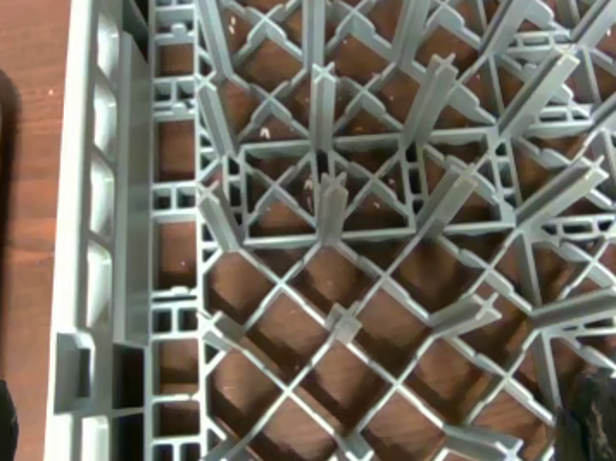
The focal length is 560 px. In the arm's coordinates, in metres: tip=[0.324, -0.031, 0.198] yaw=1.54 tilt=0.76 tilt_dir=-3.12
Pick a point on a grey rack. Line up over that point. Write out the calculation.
Grey rack: at (423, 171)
Where the gripper would land: (300, 415)
Error right in the image ≈ 0.068 m
Error up in the image ≈ 0.127 m
Image right, in the arm's axes = (cos(yaw), sin(yaw)) = (cos(1.54), sin(1.54)) = (0.031, 1.000)
Image up, in the arm's axes = (-sin(yaw), cos(yaw)) = (-1.000, 0.031)
Move = error right · image right + error up · image up = 0.068 · (0.031, 1.000) + 0.127 · (-1.000, 0.031) = (-0.125, 0.072) m
Goal = tip + move = (0.324, -0.031) + (-0.125, 0.072) = (0.199, 0.041) m
Length of the move = √((-0.125)² + 0.072²) = 0.144 m
Lined up to begin with (within 0.02 m)? 0.144 ≥ 0.02, so no
